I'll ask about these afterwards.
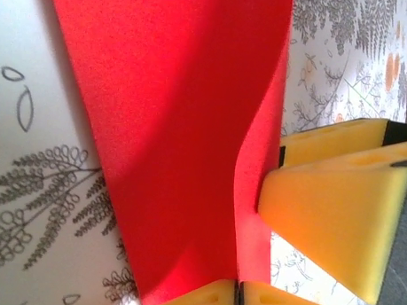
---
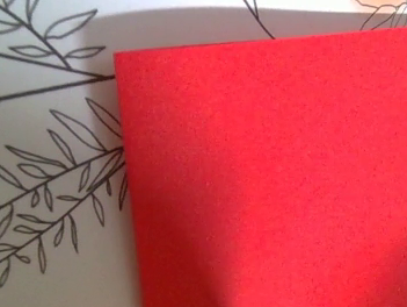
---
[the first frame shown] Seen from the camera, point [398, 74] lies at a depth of 40 centimetres.
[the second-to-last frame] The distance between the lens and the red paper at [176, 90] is 9 centimetres.
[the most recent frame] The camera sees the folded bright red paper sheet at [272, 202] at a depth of 9 centimetres.
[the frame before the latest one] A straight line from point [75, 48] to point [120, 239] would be 5 centimetres long.
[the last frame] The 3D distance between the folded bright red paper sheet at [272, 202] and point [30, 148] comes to 5 centimetres.
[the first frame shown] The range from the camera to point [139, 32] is 8 centimetres.
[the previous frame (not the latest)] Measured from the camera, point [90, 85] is 8 centimetres away.
